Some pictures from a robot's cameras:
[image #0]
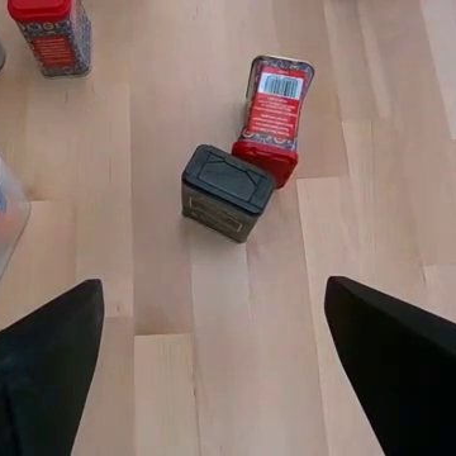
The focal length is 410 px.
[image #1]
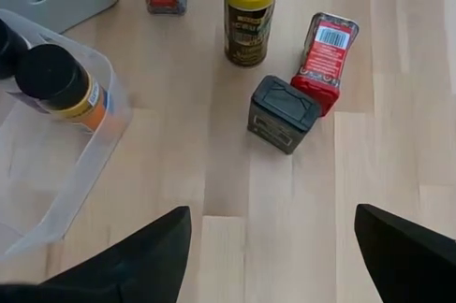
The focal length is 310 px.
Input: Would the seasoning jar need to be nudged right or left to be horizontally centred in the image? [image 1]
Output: Right
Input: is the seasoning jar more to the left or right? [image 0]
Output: Left
